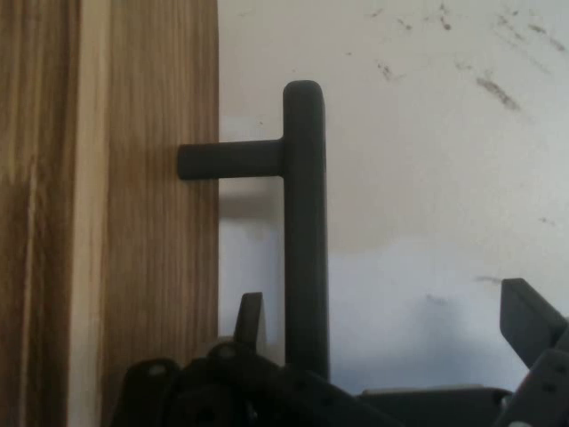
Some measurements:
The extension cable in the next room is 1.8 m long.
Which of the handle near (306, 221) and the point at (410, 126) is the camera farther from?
the point at (410, 126)
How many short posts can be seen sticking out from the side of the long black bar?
There is one short post visible.
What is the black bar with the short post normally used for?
pulling something open
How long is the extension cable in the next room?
The extension cable is 1.8 m long.
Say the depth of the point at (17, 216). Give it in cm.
14 centimeters
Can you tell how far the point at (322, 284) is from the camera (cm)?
19 centimeters
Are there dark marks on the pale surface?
Yes, there are dark marks on the pale surface.
